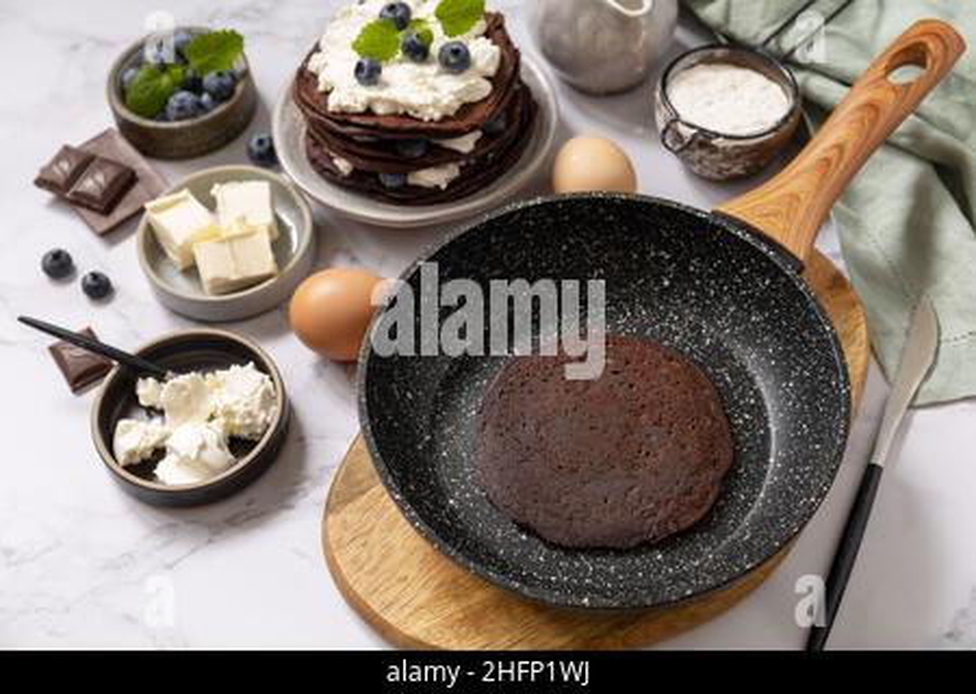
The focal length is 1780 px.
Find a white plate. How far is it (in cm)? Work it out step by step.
Location: (415, 213)
Edges: (289, 176), (547, 152)
Span in the image = √((547 − 289)² + (176 − 152)²) = 259 px
Physical span ≈ 14.9 cm
Distance from the camera = focal length × physical span / span in the image = 1780 × 14.9 / 259 = 102.4 cm
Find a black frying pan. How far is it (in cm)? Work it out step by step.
Location: (682, 313)
Edges: (439, 547), (959, 53)
Span in the image = √((959 − 439)² + (547 − 53)²) = 717 px
Physical span ≈ 38.4 cm
Distance from the camera = focal length × physical span / span in the image = 1780 × 38.4 / 717 = 95.3 cm
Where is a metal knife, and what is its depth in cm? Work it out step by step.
Location: (877, 460)
Edges: (812, 647), (929, 300)
Span in the image = √((929 − 812)² + (647 − 300)²) = 366 px
Physical span ≈ 19.7 cm
Distance from the camera = focal length × physical span / span in the image = 1780 × 19.7 / 366 = 95.8 cm
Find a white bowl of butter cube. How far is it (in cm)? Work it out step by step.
Location: (226, 243)
Edges: (142, 263), (313, 224)
Span in the image = √((313 − 142)² + (263 − 224)²) = 175 px
Physical span ≈ 10.0 cm
Distance from the camera = focal length × physical span / span in the image = 1780 × 10.0 / 175 = 101.7 cm
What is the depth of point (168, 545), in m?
0.937
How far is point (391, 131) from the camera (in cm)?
97.1
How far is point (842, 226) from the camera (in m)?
1.020
